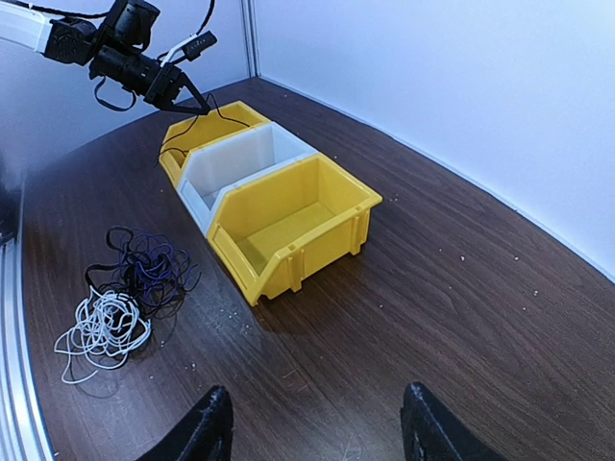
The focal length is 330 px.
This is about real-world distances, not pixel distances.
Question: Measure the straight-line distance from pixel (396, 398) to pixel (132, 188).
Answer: 52.5cm

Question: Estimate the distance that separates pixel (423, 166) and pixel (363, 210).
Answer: 24.9cm

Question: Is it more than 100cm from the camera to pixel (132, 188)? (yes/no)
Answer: no

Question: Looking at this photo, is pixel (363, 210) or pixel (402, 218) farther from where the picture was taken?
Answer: pixel (402, 218)

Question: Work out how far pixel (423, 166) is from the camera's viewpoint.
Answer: 54.1cm

